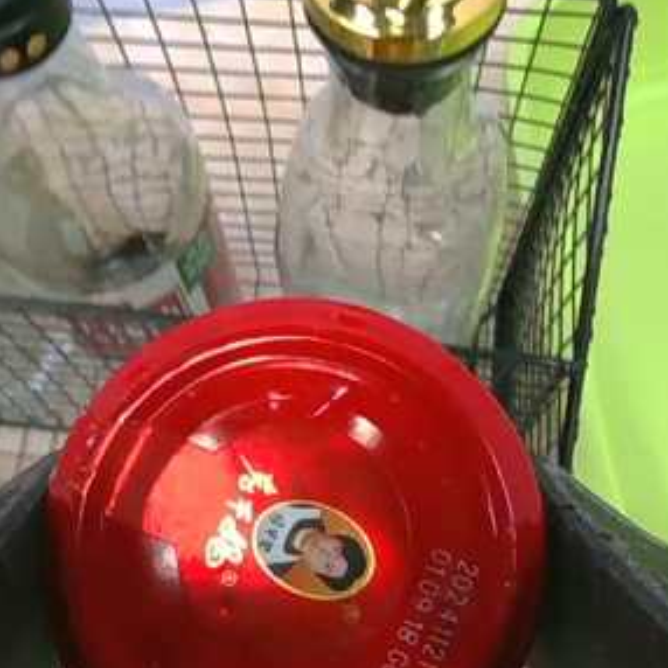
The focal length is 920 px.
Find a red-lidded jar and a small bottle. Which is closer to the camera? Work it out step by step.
Red-lidded jar: pixel (295, 501), depth ≈ 11.5 cm
Small bottle: pixel (87, 190), depth ≈ 23.2 cm
Comparison: 11.5 < 23.2
Closer to the camera: red-lidded jar
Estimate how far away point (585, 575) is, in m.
0.11
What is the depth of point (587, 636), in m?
0.11
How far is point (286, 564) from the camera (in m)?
0.11
